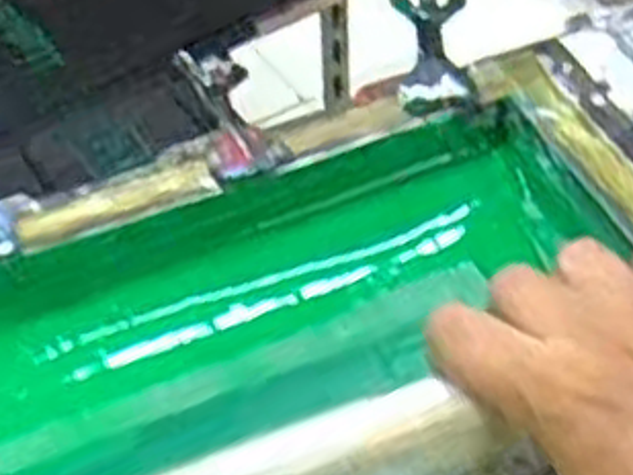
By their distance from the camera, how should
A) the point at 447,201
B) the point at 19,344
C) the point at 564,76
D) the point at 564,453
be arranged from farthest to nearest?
1. the point at 564,76
2. the point at 447,201
3. the point at 19,344
4. the point at 564,453

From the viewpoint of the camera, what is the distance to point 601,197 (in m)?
0.571

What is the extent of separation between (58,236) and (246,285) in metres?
0.089

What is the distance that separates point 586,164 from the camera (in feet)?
1.911

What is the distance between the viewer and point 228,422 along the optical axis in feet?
1.744

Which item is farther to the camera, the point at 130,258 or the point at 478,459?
the point at 130,258

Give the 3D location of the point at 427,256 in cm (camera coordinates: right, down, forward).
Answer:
(5.3, 0.9, 59.7)

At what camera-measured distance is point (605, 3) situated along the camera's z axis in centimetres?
207.5

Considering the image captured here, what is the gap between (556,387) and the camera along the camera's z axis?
14.79 inches

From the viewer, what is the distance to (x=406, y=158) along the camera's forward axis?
2.027ft

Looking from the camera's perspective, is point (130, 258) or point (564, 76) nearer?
point (130, 258)

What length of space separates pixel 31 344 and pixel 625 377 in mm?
292

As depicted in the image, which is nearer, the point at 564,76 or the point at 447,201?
the point at 447,201

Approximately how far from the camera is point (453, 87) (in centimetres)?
62.3

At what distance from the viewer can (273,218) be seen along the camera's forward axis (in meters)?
0.603

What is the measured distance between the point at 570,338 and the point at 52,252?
0.898 ft

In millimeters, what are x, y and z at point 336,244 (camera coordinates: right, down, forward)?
(10, 4, 613)

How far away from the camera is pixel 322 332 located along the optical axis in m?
0.573

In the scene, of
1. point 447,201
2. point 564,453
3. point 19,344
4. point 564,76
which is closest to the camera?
point 564,453

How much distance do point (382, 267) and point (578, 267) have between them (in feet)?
0.622

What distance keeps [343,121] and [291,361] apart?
5.12 inches

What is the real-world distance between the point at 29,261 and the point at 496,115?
233 millimetres

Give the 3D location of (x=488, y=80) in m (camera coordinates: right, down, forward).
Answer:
(0.087, -0.079, 0.632)
